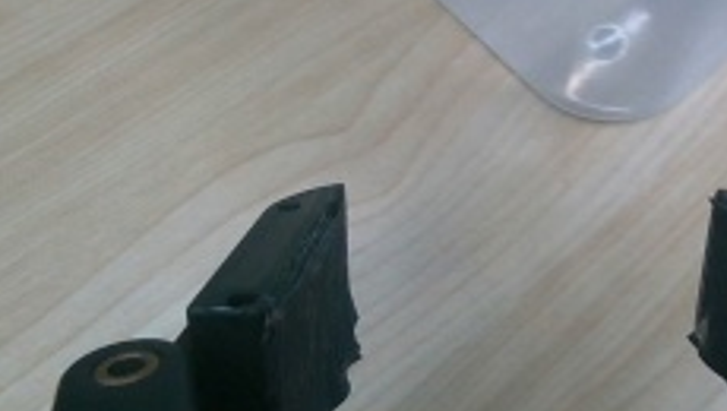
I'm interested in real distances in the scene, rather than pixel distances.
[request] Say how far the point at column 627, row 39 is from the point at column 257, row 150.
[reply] 0.119 m
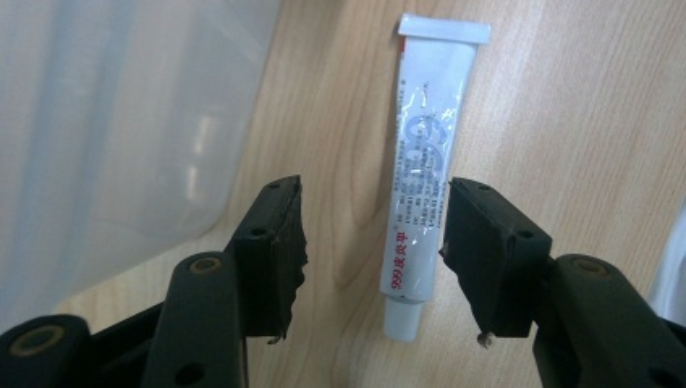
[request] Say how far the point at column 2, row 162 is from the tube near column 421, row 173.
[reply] 0.189 m
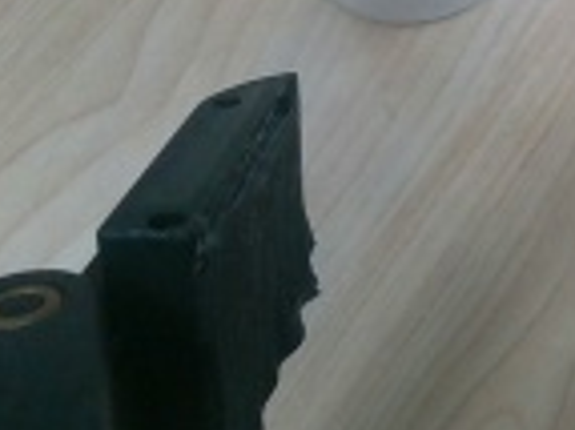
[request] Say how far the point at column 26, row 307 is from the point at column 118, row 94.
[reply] 0.153 m
